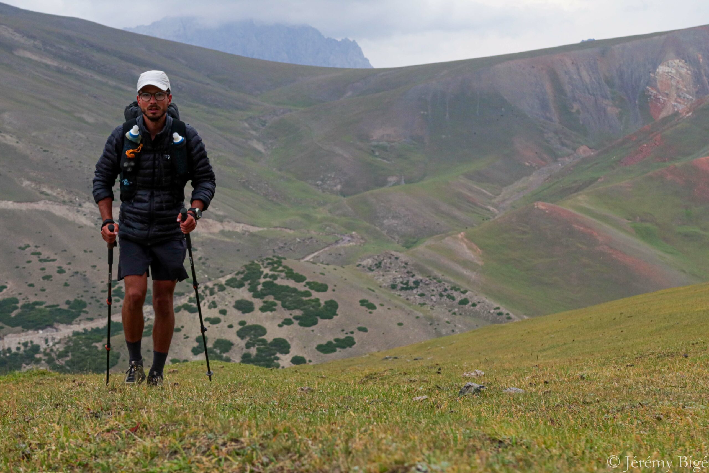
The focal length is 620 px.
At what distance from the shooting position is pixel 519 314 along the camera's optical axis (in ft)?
252

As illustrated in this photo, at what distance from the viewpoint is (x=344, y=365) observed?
1425 inches

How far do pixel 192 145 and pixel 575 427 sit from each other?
21.0 ft

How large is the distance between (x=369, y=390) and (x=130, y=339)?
4047 mm

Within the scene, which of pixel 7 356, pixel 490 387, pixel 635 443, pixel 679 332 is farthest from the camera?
pixel 7 356

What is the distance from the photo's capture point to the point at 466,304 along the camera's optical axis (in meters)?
77.4

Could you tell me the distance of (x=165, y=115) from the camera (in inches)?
352

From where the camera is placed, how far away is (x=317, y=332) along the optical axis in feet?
206

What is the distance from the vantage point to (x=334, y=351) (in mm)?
59281

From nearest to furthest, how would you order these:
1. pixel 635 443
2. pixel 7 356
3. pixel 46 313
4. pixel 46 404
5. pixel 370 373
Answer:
pixel 635 443 < pixel 46 404 < pixel 370 373 < pixel 7 356 < pixel 46 313

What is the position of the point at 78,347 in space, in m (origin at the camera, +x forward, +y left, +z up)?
(60.72, 27.16, -10.93)

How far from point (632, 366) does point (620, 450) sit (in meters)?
11.7

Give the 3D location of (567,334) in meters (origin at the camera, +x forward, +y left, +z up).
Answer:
(31.42, -10.84, -5.01)

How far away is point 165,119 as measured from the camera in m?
8.98

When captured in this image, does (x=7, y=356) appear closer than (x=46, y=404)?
No

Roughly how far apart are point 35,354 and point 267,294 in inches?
950

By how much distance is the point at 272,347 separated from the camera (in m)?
59.0

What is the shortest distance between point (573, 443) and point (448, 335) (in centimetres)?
5032

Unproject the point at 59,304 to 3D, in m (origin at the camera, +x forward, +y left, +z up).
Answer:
(78.62, 37.57, -8.72)

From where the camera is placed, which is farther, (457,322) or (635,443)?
(457,322)

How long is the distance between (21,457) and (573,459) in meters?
4.56

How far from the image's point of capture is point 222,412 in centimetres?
618

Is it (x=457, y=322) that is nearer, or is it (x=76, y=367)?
(x=76, y=367)
